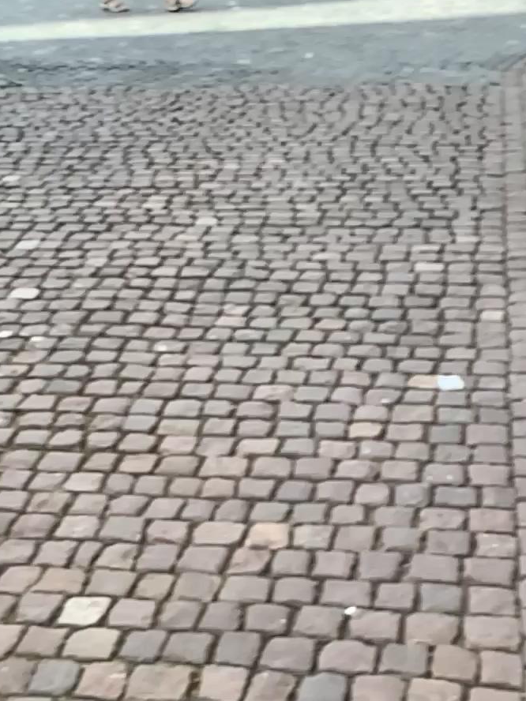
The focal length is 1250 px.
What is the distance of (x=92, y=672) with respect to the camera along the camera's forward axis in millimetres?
2390

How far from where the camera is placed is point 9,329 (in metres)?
4.15

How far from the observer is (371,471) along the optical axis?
10.2ft

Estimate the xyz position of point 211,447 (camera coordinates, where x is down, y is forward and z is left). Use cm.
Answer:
(26, 328, 14)

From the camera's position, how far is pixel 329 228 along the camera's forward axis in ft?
16.1

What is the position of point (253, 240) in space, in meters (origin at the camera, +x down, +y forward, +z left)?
(-0.41, 4.82, 0.04)

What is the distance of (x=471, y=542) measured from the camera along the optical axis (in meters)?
2.75

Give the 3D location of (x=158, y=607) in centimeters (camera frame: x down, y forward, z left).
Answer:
(54, 259, 22)

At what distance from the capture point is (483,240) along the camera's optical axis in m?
4.69

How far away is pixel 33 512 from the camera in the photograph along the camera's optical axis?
3.01m

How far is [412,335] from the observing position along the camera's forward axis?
3.91 meters

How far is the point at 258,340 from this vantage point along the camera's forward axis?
12.9 ft
